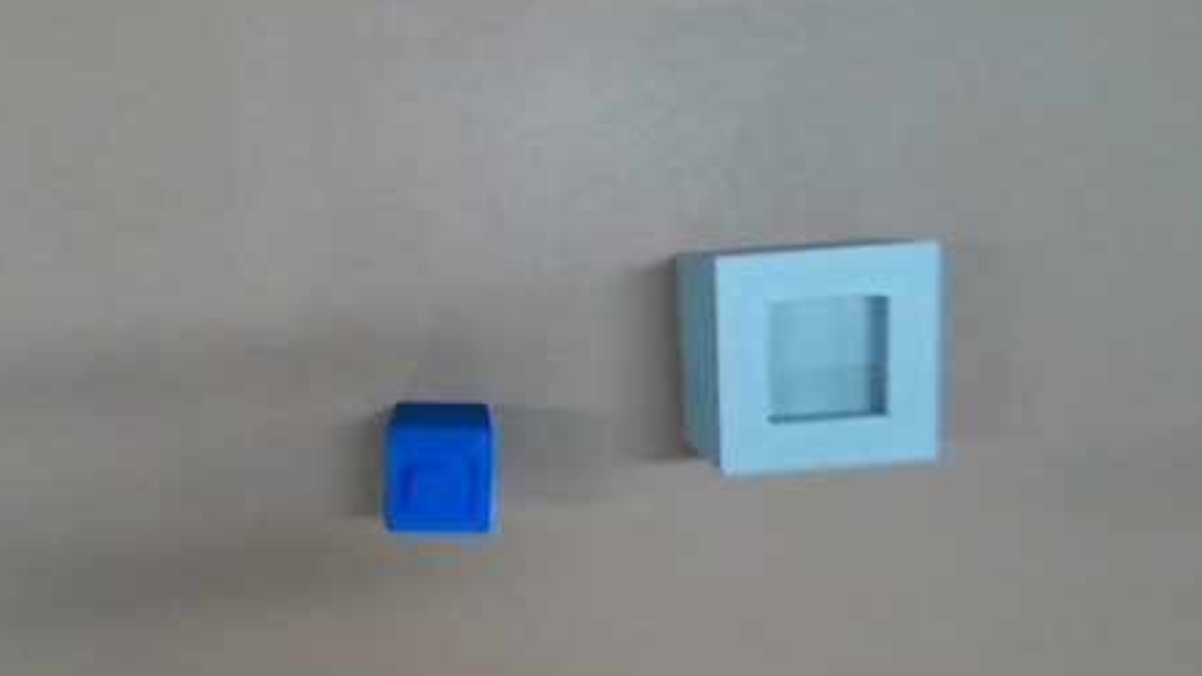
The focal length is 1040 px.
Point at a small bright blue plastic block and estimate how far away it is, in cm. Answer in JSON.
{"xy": [440, 453], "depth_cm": 43.8}
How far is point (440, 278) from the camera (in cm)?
49.6
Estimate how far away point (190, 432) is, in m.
0.51
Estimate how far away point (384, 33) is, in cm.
47.4
